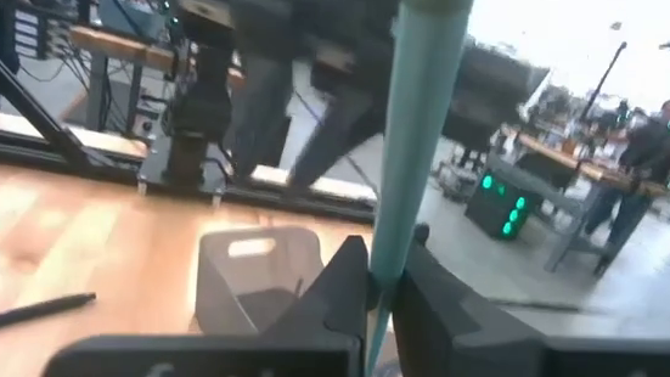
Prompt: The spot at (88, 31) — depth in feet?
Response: 5.1 feet

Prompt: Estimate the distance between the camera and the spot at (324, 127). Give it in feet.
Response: 0.6 feet

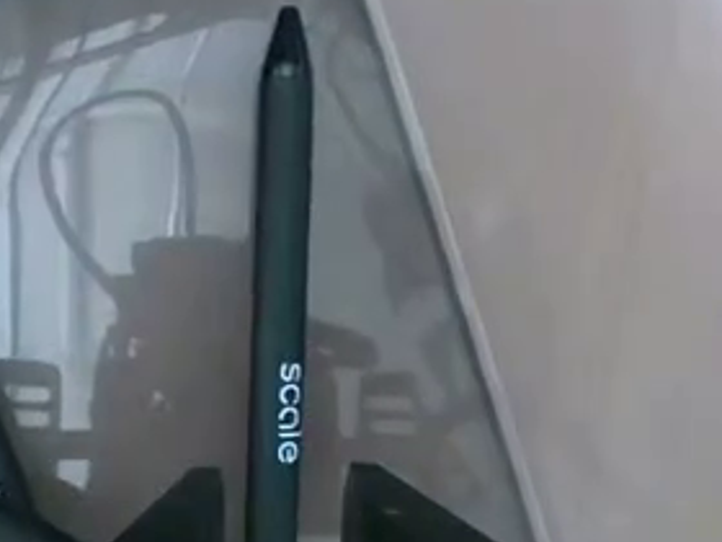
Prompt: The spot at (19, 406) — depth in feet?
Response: 0.5 feet

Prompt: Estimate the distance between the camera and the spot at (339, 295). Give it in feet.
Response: 0.5 feet

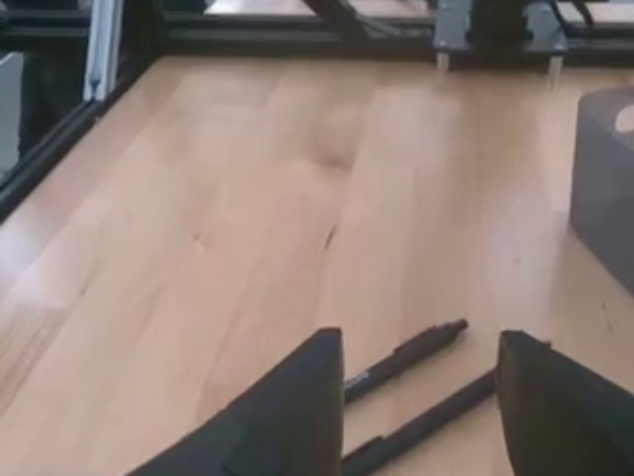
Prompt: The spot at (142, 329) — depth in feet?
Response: 1.1 feet

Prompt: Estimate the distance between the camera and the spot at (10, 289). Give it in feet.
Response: 1.3 feet

